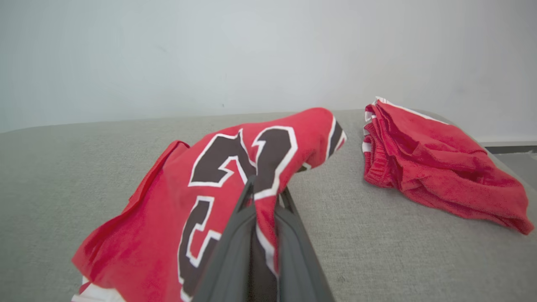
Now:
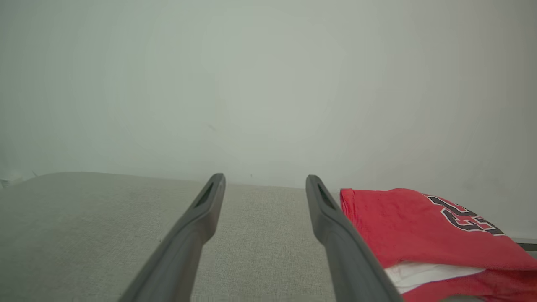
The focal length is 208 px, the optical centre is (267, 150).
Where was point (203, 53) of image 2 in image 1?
out of view
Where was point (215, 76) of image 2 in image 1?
out of view
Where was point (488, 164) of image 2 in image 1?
[487, 62]
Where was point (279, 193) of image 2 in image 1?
[243, 120]
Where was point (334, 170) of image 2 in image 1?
[314, 87]
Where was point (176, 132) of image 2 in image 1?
[124, 65]
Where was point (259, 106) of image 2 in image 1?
[214, 14]
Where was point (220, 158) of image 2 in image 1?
[184, 89]
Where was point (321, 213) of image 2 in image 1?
on the gripper
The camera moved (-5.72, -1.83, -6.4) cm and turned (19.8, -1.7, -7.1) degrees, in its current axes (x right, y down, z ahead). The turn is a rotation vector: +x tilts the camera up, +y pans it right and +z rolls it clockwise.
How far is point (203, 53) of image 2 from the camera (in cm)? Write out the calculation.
Same point in image 1: out of view, so can't triangulate
Depth: about 63.2 cm
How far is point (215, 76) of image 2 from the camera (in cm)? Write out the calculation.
Same point in image 1: out of view, so can't triangulate
Depth: about 64.8 cm
